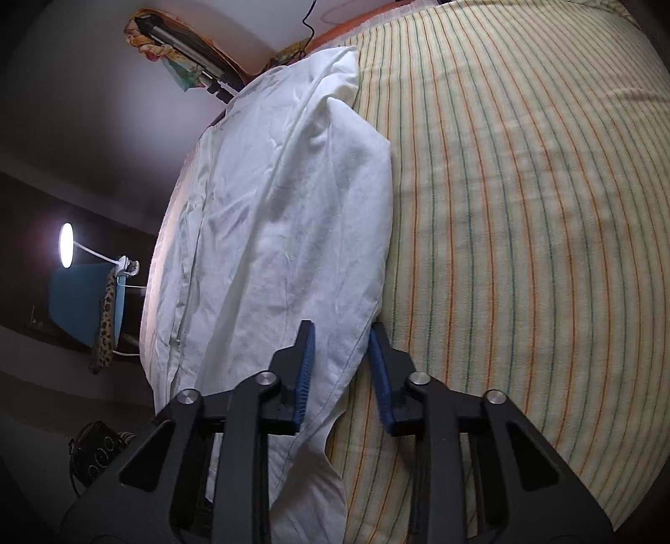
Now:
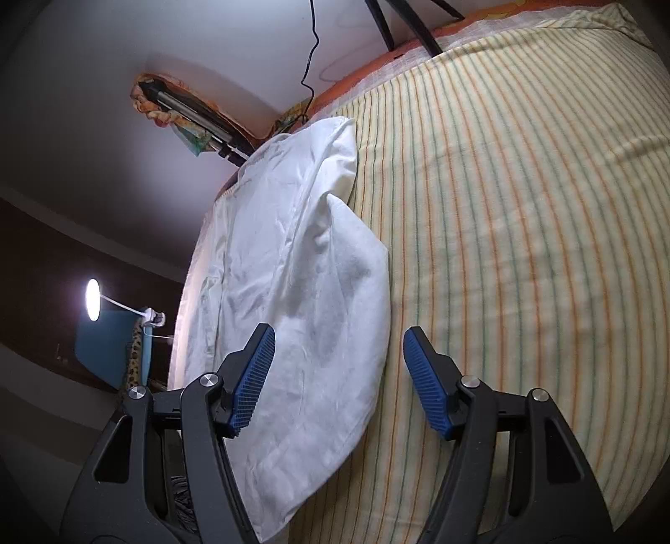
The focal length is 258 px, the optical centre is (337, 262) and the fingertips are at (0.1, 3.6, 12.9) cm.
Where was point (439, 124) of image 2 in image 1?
[448, 51]
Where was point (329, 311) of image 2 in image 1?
[320, 204]
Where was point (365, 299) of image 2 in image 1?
[365, 188]
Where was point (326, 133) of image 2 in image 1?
[327, 58]
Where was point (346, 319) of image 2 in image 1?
[339, 212]
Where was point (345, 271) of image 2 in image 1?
[342, 162]
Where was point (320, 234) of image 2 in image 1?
[316, 134]
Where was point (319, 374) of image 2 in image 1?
[305, 278]
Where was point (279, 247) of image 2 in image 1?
[269, 159]
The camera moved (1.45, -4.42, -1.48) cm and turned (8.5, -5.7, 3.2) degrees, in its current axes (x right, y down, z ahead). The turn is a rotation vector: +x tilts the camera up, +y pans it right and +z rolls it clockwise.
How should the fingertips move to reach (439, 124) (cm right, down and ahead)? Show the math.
Same point in image 1: (448, 51)
Lens distortion: too large to triangulate
Depth by eye ≈ 16.5 cm
Right of the camera ≈ 7.8 cm
Down from the camera ≈ -10.5 cm
Offset = (right, down, depth) - fingertips = (7.8, -10.5, 16.5) - (0.1, 3.6, 12.9) = (7.7, -14.1, 3.6) cm
Between the fingers? no
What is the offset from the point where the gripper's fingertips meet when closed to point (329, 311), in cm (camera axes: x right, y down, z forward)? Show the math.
Same point in image 1: (320, 204)
Lens distortion: small
With the camera's turn undone = (320, 204) rotated by (-8.5, 5.7, -3.2) degrees = (344, 244)
Parallax in y = 244 - 311 = -67 px
Pixels from centre = 244 - 262 = -18 px
Depth = (focal length * move down - pixels from centre * move ahead) / parallax = (258 * (-4.42) - (-18) * (-1.48)) / (-67) = (-1140.36 - 26.64) / (-67) = -1167 / (-67) = 17.4 cm
Right of the camera = (x - centre x) * depth / focal length = (329 - 337) * 17.4 / 258 = -0.5 cm
Down from the camera = (y - centre y) * depth / focal length = (311 - 262) * 17.4 / 258 = 3.3 cm
Offset = (right, down, depth) - fingertips = (-0.5, 3.3, 17.4) - (0.1, 3.6, 12.9) = (-0.6, -0.3, 4.5) cm
Between the fingers? no
